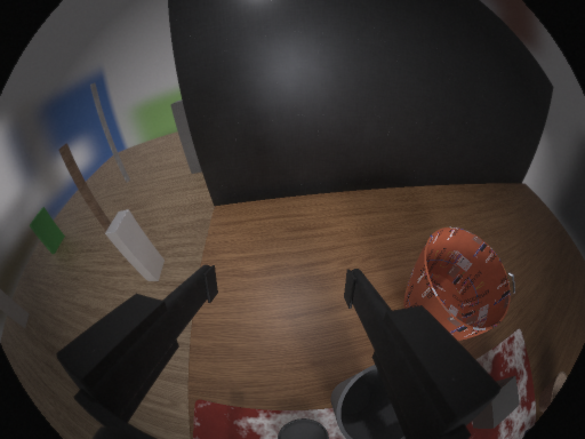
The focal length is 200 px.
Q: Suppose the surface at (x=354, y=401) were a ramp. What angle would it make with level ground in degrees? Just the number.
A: 0
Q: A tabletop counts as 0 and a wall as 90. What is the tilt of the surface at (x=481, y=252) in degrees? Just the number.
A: 87
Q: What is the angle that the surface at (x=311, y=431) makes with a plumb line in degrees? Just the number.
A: 90
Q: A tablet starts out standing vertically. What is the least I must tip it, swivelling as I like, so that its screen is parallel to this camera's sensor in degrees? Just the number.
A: 44
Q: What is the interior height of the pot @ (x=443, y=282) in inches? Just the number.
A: 3.7
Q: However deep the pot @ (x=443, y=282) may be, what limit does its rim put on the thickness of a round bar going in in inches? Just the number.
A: 5.8
